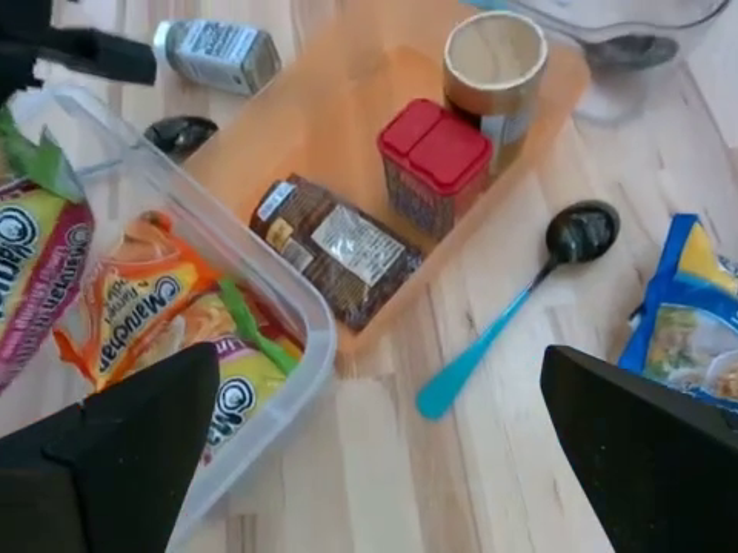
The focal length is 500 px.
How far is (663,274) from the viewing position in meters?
0.319

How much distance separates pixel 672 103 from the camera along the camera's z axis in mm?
396

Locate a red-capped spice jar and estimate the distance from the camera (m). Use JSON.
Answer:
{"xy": [435, 160], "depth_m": 0.310}

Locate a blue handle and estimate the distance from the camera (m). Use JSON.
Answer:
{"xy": [463, 372], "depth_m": 0.344}

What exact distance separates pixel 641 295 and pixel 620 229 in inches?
1.96

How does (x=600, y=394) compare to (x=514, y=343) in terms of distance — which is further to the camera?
(x=514, y=343)

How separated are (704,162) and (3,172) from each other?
44.7 centimetres

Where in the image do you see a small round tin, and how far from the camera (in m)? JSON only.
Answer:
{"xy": [497, 60], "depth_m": 0.298}

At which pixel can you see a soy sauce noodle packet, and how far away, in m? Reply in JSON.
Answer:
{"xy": [735, 329], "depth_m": 0.296}

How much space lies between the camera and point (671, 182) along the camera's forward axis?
37.5cm

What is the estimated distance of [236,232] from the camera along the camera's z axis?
0.787ft

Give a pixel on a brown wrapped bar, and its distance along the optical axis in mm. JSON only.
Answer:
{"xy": [335, 248], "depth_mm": 379}

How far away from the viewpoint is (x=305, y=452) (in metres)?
0.344

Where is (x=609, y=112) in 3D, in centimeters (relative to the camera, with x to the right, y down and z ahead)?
(18.6, -12.8, 40.0)

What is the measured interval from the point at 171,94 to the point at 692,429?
0.502 m

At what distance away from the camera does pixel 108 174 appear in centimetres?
44.6

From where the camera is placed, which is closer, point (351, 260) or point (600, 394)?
point (600, 394)

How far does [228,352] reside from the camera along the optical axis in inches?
10.75

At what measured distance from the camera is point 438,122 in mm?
320

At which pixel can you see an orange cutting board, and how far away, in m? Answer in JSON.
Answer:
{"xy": [351, 154], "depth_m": 0.419}

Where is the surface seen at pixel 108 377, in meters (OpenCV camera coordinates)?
(-0.177, 0.068, 0.326)

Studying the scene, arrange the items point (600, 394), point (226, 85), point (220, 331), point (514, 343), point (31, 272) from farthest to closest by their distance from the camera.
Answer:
point (226, 85)
point (514, 343)
point (220, 331)
point (31, 272)
point (600, 394)

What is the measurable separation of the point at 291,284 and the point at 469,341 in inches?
6.68
